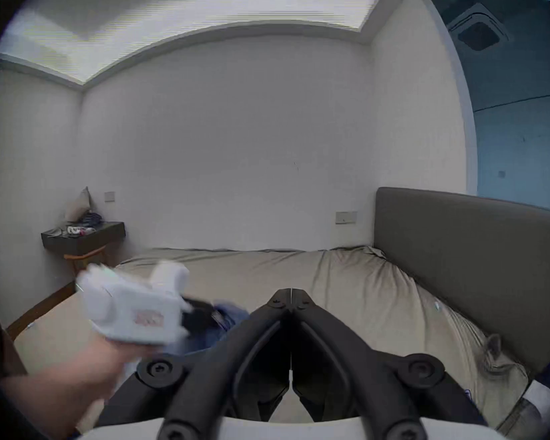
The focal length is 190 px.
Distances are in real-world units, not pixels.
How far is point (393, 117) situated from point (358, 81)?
47.3cm

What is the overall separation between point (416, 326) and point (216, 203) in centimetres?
143.3

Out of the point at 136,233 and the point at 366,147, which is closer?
the point at 366,147

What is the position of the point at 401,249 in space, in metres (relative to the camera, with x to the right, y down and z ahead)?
(0.778, 0.192, 0.995)

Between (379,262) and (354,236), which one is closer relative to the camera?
(379,262)

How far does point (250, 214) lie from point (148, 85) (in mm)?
1562

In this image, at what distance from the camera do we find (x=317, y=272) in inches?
42.54

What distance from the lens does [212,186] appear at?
1381 mm

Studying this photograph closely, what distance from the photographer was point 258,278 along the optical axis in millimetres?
1037

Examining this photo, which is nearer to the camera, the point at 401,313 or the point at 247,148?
the point at 401,313

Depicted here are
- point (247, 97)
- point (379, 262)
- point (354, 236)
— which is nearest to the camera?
point (379, 262)

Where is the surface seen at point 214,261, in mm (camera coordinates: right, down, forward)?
(-420, 291, 1263)

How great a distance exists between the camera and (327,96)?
1.226 meters

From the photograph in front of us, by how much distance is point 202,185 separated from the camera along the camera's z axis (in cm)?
138.1

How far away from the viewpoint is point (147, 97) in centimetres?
122.8

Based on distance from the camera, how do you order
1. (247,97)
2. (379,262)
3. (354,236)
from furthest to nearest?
(354,236) → (247,97) → (379,262)

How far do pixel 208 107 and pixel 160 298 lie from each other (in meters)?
1.498

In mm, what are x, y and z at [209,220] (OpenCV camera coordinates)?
(-514, 6, 1434)

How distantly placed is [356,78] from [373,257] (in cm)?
145.2

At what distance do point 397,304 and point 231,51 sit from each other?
2.078m

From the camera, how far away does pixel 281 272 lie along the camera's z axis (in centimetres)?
110.3

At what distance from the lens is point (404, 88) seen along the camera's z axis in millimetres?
837

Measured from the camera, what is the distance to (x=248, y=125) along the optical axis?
1.287m
